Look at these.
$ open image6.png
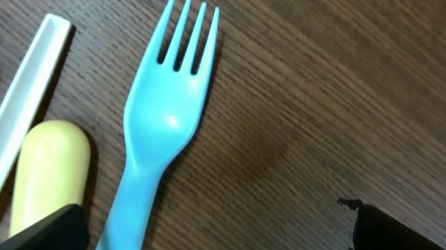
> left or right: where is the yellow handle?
Left.
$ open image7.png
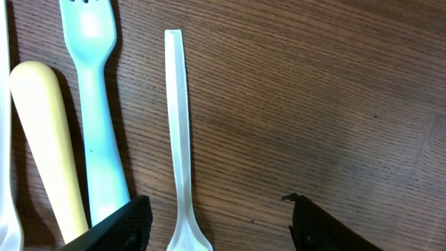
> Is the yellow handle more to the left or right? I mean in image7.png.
Left.
